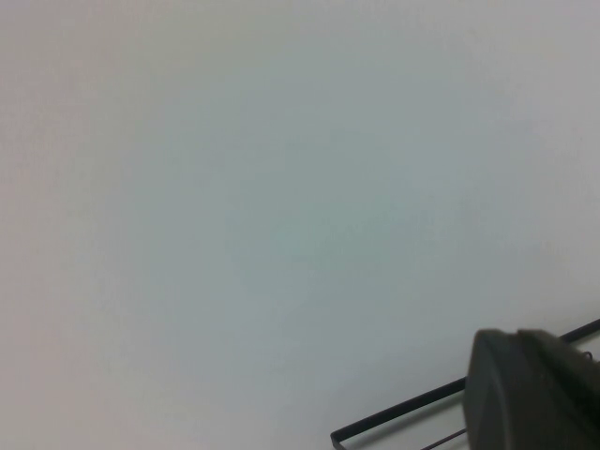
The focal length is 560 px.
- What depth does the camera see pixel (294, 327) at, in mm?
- 578 mm
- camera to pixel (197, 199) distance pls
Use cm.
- 53.9 cm
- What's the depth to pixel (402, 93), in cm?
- 59.5 cm
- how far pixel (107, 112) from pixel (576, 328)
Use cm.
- 57.8 cm
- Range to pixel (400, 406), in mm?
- 608 mm
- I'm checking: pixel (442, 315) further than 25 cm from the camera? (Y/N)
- Y
